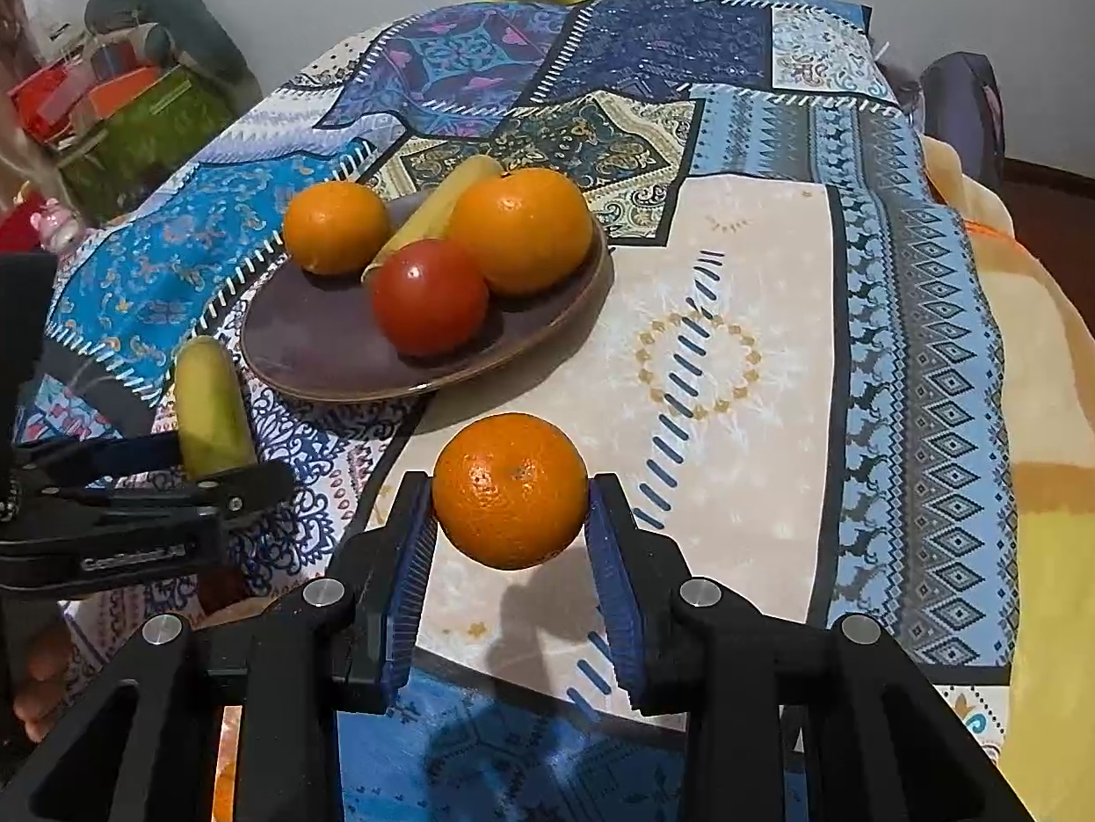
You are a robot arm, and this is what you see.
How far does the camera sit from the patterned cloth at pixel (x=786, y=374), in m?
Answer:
Approximately 0.200 metres.
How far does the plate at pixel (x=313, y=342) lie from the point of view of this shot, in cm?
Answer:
Approximately 26.7 centimetres.
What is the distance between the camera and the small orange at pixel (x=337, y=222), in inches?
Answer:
Approximately 11.0 inches.
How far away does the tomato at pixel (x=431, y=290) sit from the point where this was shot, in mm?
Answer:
Approximately 211 millimetres.
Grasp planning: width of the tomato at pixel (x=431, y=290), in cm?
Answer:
Approximately 4.7 centimetres.
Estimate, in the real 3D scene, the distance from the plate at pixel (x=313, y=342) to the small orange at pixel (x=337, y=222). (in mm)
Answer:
Approximately 67 millimetres.
